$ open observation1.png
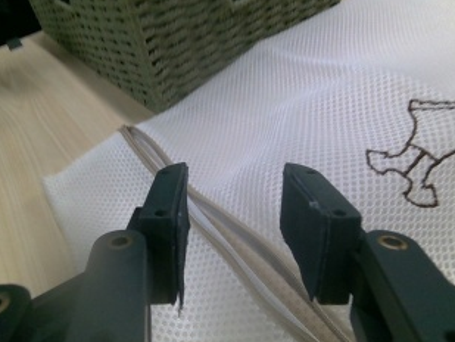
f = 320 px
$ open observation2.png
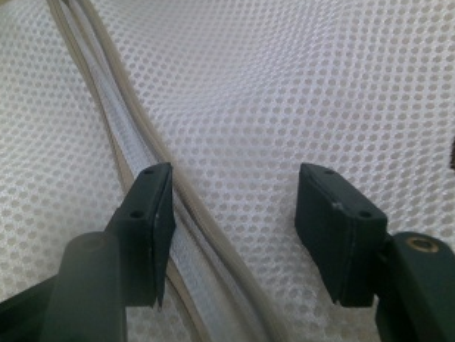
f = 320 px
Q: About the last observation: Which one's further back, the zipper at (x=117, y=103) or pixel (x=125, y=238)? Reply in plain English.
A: Of the zipper at (x=117, y=103) and pixel (x=125, y=238), the more remote from the camera is the zipper at (x=117, y=103).
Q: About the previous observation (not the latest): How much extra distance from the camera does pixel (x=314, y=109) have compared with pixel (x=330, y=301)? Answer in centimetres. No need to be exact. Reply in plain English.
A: The front-to-back separation from pixel (x=330, y=301) back to pixel (x=314, y=109) is 17 centimeters.
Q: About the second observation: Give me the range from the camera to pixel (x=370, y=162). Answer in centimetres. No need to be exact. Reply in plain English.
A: Pixel (x=370, y=162) lies at roughly 12 centimeters from the camera.
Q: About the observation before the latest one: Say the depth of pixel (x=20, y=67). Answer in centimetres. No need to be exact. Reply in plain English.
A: The camera sees pixel (x=20, y=67) at a depth of 43 centimeters.
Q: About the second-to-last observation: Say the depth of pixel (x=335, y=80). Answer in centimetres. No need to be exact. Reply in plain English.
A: The range from the camera to pixel (x=335, y=80) is 27 centimeters.
